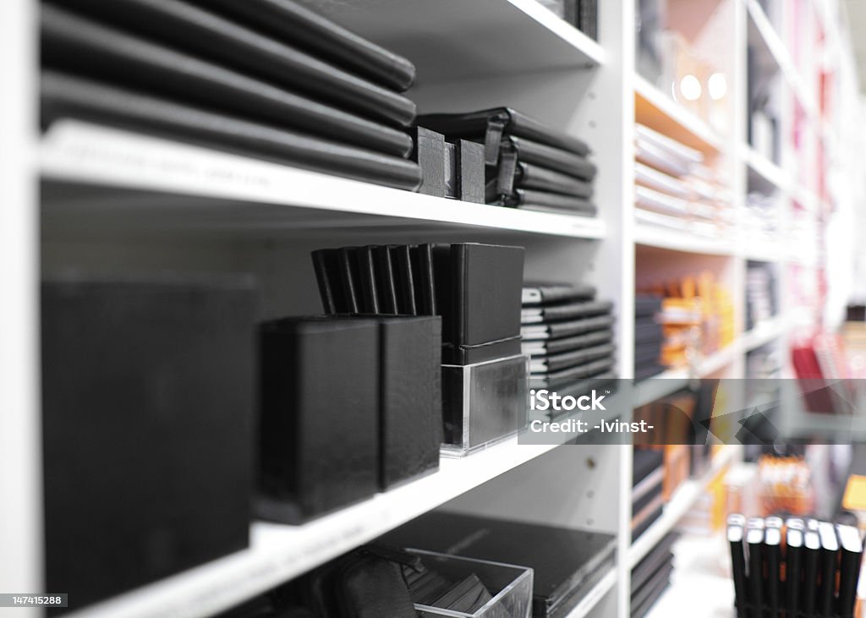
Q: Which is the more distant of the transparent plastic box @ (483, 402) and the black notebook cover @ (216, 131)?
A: The transparent plastic box
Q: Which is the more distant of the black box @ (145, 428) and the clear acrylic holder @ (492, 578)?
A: The clear acrylic holder
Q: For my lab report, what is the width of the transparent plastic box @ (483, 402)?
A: 112mm
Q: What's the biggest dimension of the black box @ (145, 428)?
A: 185mm
